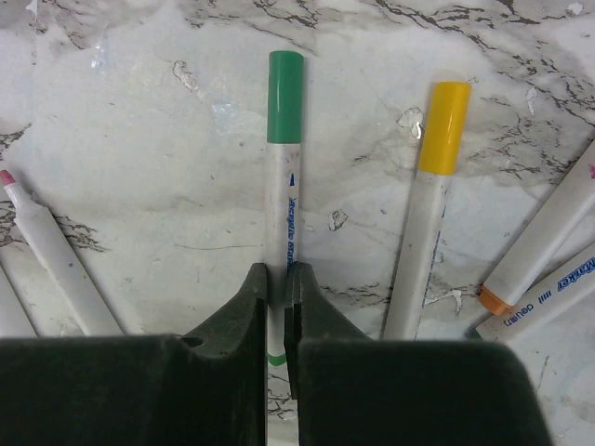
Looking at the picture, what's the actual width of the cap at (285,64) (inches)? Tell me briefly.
About 0.4 inches.
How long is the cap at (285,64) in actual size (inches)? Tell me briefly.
Estimated 1.2 inches.
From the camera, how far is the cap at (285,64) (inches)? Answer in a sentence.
It's about 4.8 inches away.
